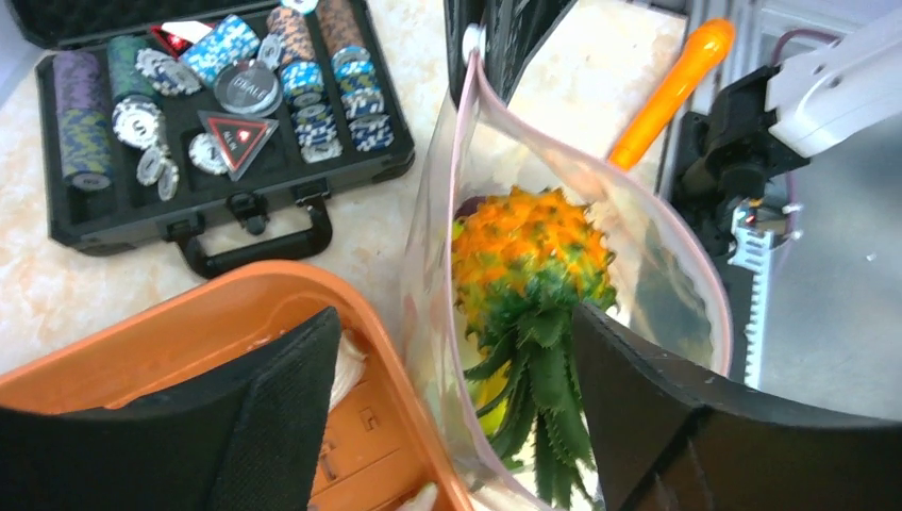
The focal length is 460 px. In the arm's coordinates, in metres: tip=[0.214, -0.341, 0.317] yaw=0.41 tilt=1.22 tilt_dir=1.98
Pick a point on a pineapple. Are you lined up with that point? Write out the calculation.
Pineapple: at (531, 256)
Going straight down, the gripper lands at: (451, 386)
Gap right in the image ≈ 0.041 m
Gap up in the image ≈ 0.051 m
Image right, in the arm's axes = (cos(yaw), sin(yaw)) = (cos(0.41), sin(0.41)) = (0.917, 0.399)
Image up, in the arm's axes = (-sin(yaw), cos(yaw)) = (-0.399, 0.917)
Move = gap right × image right + gap up × image up = 0.041 × (0.917, 0.399) + 0.051 × (-0.399, 0.917) = (0.017, 0.063) m
New position = tip + move = (0.214, -0.341) + (0.017, 0.063) = (0.231, -0.278) m
Distance to move = √(0.017² + 0.063²) = 0.065 m
Lined up (within 0.02 m)? 0.065 ≥ 0.02, so no
